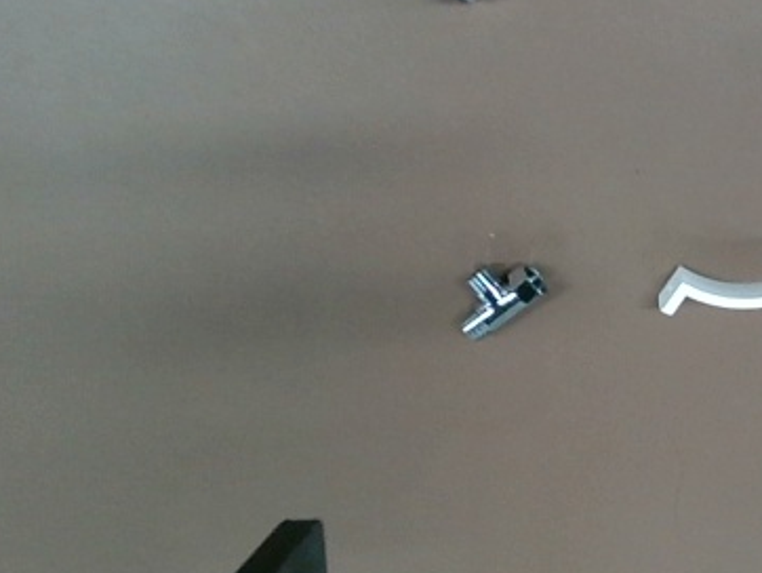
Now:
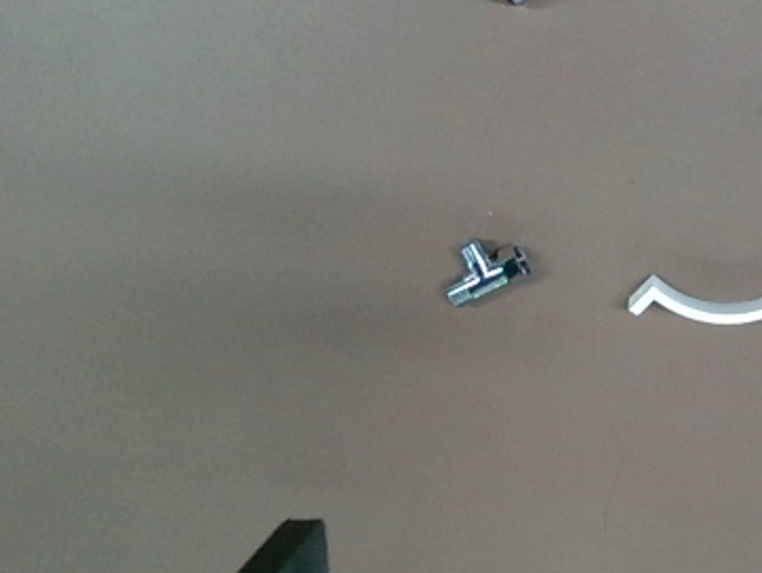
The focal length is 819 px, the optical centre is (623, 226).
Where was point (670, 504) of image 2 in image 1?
[740, 496]
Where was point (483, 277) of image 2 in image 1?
[497, 305]
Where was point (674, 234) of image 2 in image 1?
[694, 220]
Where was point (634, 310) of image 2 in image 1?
[666, 310]
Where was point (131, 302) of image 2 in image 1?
[134, 396]
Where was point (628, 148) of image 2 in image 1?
[626, 136]
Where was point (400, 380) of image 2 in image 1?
[433, 423]
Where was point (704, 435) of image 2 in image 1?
out of view
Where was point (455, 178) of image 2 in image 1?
[445, 204]
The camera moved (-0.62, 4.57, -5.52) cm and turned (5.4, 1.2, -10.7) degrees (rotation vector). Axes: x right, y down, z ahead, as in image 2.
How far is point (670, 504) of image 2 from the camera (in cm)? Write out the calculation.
Match in image 1: (740, 496)
Lens distortion: small
Corrected for the turn = (740, 496) rotated by (-5.4, -1.2, 10.7) degrees = (665, 600)
Parallax in y = 600 - 504 = 96 px
Pixels from centre = 600 - 226 = 374 px
Depth = (focal length * move down - pixels from centre * move ahead) / parallax = (819 * 4.57 - 374 * (-5.52)) / 96 = (3742.83 - (-2064.48)) / 96 = 5807.31 / 96 = 60.5 cm
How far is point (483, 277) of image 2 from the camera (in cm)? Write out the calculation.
Match in image 1: (497, 305)
Lens distortion: small
Corrected for the turn = (497, 305) rotated by (-5.4, -1.2, 10.7) degrees = (458, 357)
Parallax in y = 357 - 277 = 80 px
Pixels from centre = 357 - 226 = 131 px
Depth = (focal length * move down - pixels from centre * move ahead) / parallax = (819 * 4.57 - 131 * (-5.52)) / 80 = (3742.83 - (-723.12)) / 80 = 4465.95 / 80 = 55.8 cm
